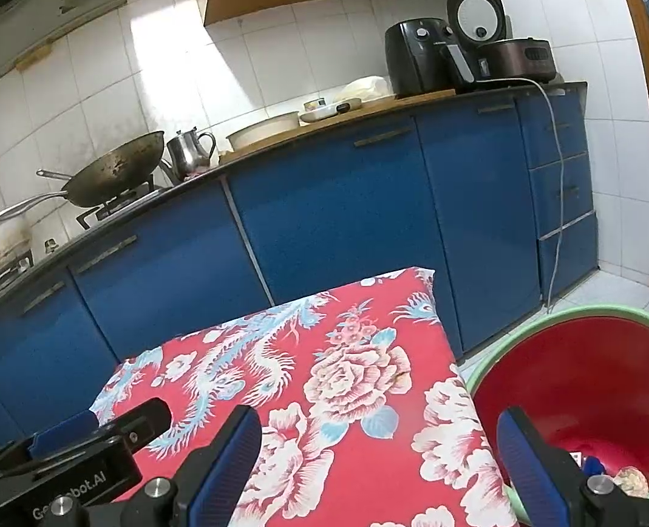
I want to know how far the surface at (404, 504) is from the camera. That's 206 millimeters.
Tell me how far into the scene the bucket @ (592, 377) sits, measured from the camera. Close to 345 millimeters.
Give me the depth of the surface at (84, 241). Roughly 652 millimeters from the viewpoint.
Camera distance of the surface at (436, 292)? Around 988 millimeters.
How far back from the lens is the surface at (515, 59)? About 970 millimeters from the camera.
Guess how far the surface at (457, 351) is from the lens. Approximately 1067 millimeters.
distance from camera to the surface at (550, 68)? Looks like 971 millimeters.
